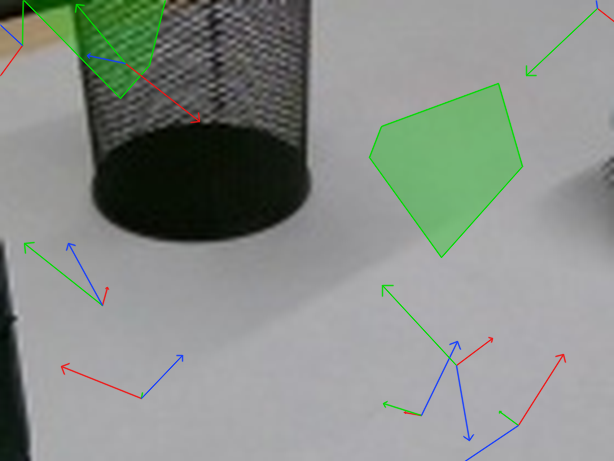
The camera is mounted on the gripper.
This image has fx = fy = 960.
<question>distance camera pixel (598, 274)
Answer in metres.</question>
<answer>Somewhere near 0.331m.</answer>
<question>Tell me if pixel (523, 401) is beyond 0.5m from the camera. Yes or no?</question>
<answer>No.</answer>
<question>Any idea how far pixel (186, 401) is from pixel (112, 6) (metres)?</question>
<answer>Around 0.124m, point to point.</answer>
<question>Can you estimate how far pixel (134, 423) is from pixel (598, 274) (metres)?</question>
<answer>About 0.168m, straight-line.</answer>
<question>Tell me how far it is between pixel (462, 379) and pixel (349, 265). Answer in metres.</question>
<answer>~0.070m</answer>
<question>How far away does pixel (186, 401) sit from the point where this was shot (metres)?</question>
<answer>It's roughly 0.278m from the lens.</answer>
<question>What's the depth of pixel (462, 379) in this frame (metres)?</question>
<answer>Approximately 0.284m.</answer>
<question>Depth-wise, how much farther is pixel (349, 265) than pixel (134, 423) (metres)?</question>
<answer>0.067m farther.</answer>
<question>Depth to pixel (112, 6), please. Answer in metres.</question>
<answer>It's about 0.306m away.</answer>
